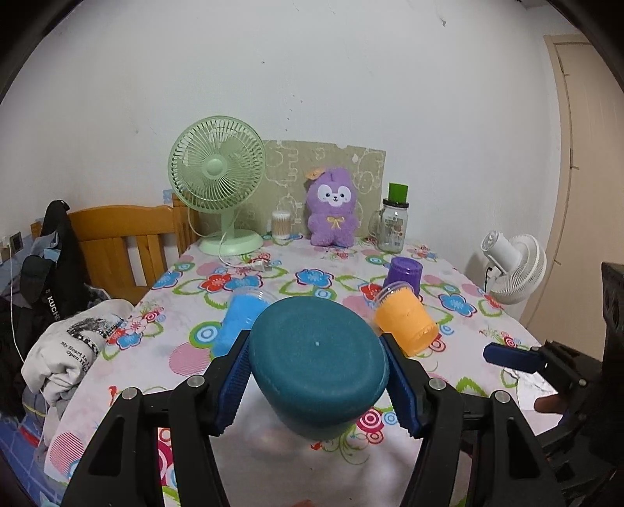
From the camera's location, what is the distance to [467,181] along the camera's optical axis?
0.701 metres

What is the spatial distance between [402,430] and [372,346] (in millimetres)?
163

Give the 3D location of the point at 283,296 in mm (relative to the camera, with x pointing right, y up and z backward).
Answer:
(-51, -42, -397)

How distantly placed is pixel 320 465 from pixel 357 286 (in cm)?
33.0

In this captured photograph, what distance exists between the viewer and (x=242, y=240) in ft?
1.930

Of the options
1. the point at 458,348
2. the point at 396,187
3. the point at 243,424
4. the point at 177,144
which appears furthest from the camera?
the point at 396,187

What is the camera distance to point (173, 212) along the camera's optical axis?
598mm

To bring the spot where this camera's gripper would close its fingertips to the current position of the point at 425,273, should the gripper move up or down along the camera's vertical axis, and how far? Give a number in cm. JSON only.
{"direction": "up", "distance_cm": 3.0}

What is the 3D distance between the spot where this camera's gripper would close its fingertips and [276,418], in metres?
0.128

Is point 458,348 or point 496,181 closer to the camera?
point 458,348

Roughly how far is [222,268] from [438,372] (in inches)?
17.21

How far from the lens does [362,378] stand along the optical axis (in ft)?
0.264

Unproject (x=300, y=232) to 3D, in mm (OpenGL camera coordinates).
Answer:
(-40, 120, -722)

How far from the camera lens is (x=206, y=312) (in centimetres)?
33.9

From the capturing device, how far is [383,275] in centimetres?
49.6

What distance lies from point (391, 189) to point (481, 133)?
1.733ft

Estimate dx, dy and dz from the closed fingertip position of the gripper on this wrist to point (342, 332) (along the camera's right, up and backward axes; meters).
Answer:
(0.012, 0.010, 0.035)

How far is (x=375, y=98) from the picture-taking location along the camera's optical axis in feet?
1.847

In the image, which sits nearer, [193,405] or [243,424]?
[193,405]

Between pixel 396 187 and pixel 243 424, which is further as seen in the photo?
pixel 396 187

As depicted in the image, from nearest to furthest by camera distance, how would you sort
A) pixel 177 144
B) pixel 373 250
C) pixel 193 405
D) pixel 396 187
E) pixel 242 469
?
pixel 193 405, pixel 242 469, pixel 177 144, pixel 396 187, pixel 373 250

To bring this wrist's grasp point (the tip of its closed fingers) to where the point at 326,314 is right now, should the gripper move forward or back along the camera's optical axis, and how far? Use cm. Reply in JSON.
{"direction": "back", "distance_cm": 2.8}

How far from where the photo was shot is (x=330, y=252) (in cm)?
60.1

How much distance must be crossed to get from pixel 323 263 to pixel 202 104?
22.79 inches

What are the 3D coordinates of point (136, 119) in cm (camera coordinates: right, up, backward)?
(-56.1, 47.9, -48.1)

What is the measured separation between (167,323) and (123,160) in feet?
2.088

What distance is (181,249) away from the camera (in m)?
0.646
